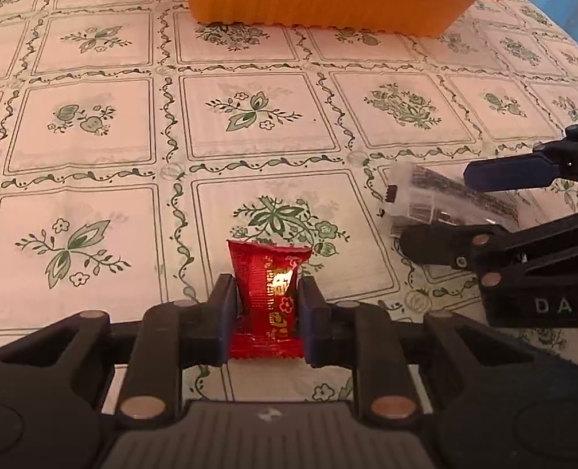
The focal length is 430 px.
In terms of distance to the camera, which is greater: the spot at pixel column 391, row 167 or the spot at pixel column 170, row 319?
The spot at pixel column 391, row 167
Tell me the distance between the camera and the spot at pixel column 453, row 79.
30.8 centimetres
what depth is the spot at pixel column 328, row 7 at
28.6 centimetres
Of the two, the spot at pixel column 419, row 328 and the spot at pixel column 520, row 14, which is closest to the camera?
The spot at pixel column 419, row 328
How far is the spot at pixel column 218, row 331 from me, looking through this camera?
9.7 centimetres
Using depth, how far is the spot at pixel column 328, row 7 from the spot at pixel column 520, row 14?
32.5 centimetres
